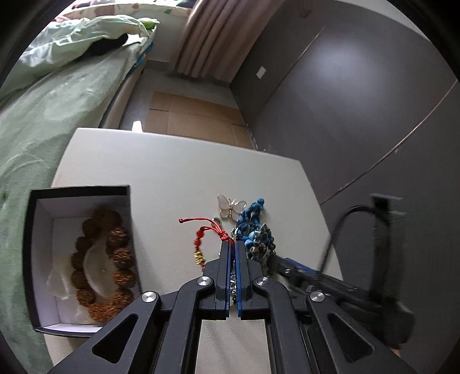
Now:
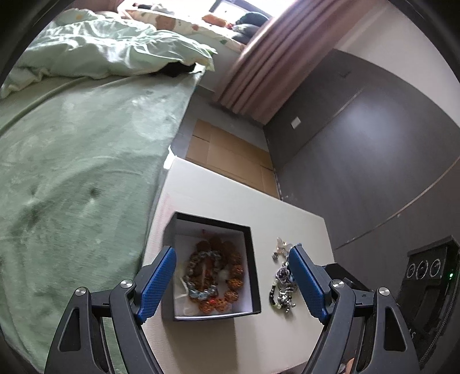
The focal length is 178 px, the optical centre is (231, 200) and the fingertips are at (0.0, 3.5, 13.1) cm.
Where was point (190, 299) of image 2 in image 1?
[79, 301]
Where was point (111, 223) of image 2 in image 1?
[14, 223]
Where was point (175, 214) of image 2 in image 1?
[33, 193]
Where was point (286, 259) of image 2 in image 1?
[236, 225]
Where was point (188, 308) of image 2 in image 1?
[80, 314]
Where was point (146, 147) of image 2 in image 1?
[52, 130]
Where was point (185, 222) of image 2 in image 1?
[53, 201]
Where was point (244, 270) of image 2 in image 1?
[133, 253]
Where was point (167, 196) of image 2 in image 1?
[60, 175]
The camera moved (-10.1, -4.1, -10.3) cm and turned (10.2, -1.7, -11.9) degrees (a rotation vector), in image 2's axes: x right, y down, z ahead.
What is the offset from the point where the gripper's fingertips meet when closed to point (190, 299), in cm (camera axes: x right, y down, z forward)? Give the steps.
Same point in image 1: (79, 301)
Lens distortion: too large to triangulate
Estimated depth ≈ 18.2 cm
Right of the camera ≈ -4.8 cm
Down from the camera ≈ 11.7 cm
From the fingertips = (right, down, depth) − fingertips = (-4.8, 11.7, 18.2) − (0.0, 3.5, 13.1) = (-4.8, 8.2, 5.1) cm
Between the fingers? no
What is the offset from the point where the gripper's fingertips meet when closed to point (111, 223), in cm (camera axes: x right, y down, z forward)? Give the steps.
Same point in image 1: (14, 223)
Lens distortion: too large to triangulate
Estimated depth ≈ 18.8 cm
Right of the camera ≈ -15.4 cm
Down from the camera ≈ 3.0 cm
From the fingertips = (right, down, depth) − fingertips = (-15.4, 3.0, 18.8) − (0.0, 3.5, 13.1) = (-15.4, -0.5, 5.7) cm
Between the fingers? no
